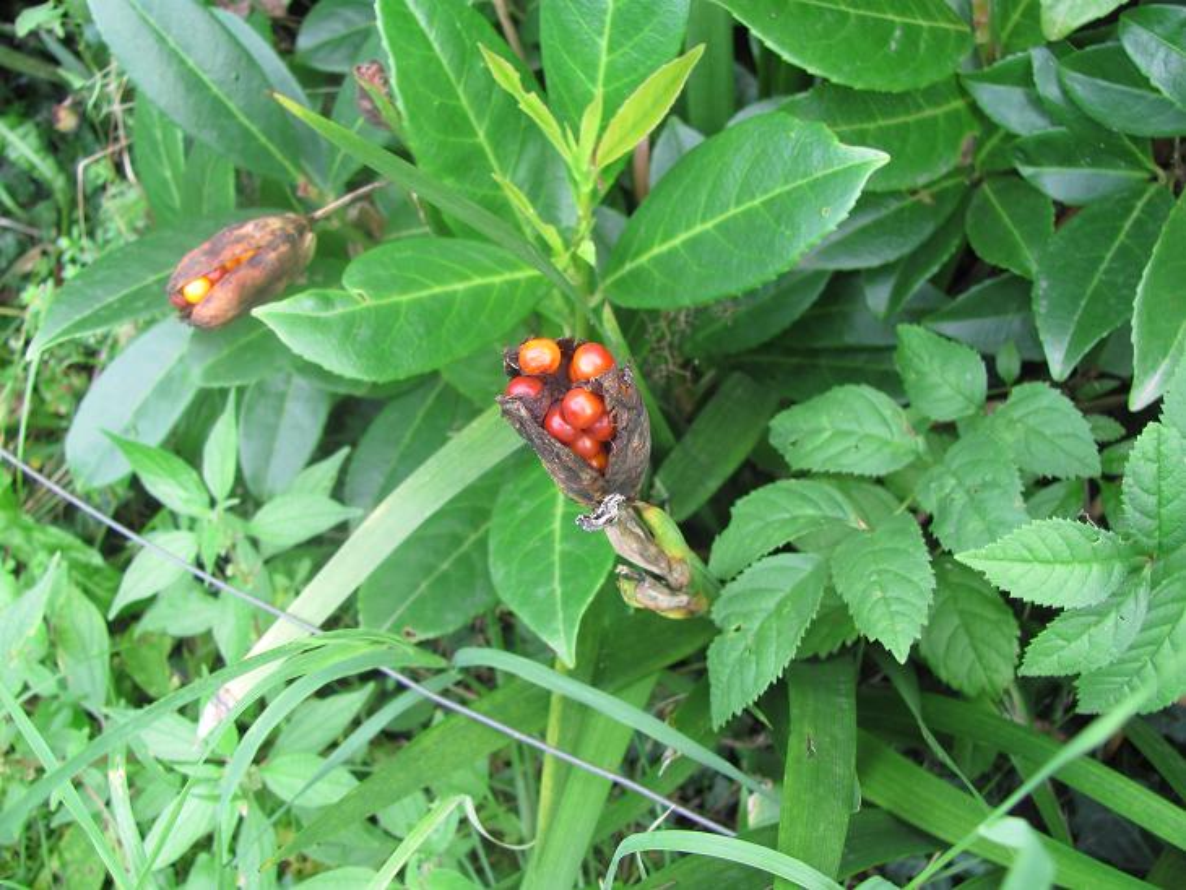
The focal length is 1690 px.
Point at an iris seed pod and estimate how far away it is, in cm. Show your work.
Position in the image: (241, 268)
Edge pixels: (176, 306), (311, 228)
Size in the image = √((311 − 176)² + (306 − 228)²) = 156 px
True size ≈ 4.1 cm
Distance from the camera = focal length × true size / size in the image = 1690 × 4.1 / 156 = 44.4 cm
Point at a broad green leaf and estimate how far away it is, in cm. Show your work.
Position in the image: (408, 309)
Edge pixels: (278, 335), (545, 280)
Size in the image = √((545 − 278)² + (335 − 280)²) = 273 px
True size ≈ 6.7 cm
Distance from the camera = focal length × true size / size in the image = 1690 × 6.7 / 273 = 41.5 cm
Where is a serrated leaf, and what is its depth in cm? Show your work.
Position in the image: (736, 213)
Edge pixels: (606, 291), (876, 151)
Size in the image = √((876 − 606)² + (291 − 151)²) = 304 px
True size ≈ 7.4 cm
Distance from the camera = focal length × true size / size in the image = 1690 × 7.4 / 304 = 41.1 cm
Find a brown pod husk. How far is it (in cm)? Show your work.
Position in the image: (561, 455)
Edge pixels: (506, 351), (640, 486)
Size in the image = √((640 − 506)² + (486 − 351)²) = 190 px
True size ≈ 4.0 cm
Distance from the camera = focal length × true size / size in the image = 1690 × 4.0 / 190 = 35.6 cm
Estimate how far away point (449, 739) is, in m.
0.441
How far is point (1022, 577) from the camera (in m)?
0.359
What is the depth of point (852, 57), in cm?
42.9
